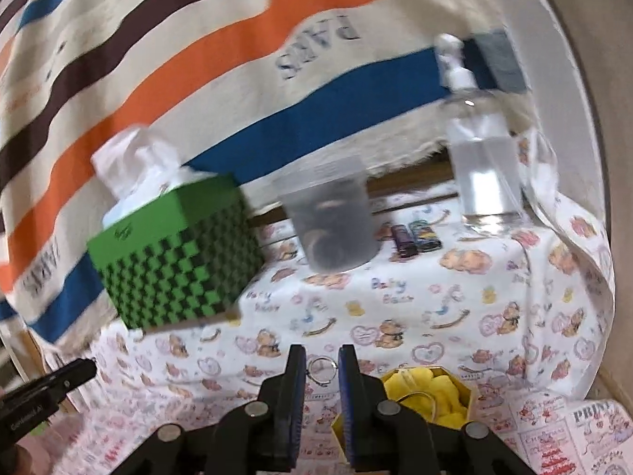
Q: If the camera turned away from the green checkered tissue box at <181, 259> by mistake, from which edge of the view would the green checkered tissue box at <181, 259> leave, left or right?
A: left
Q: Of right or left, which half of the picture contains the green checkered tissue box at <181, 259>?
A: left
